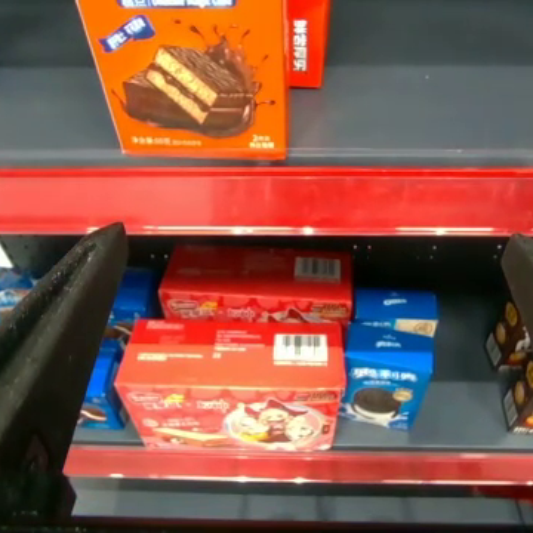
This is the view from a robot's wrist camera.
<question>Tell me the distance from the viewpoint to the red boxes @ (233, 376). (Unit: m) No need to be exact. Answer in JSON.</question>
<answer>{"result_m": 0.50}</answer>
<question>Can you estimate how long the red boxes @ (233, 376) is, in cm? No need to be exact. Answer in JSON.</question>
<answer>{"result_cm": 24}</answer>
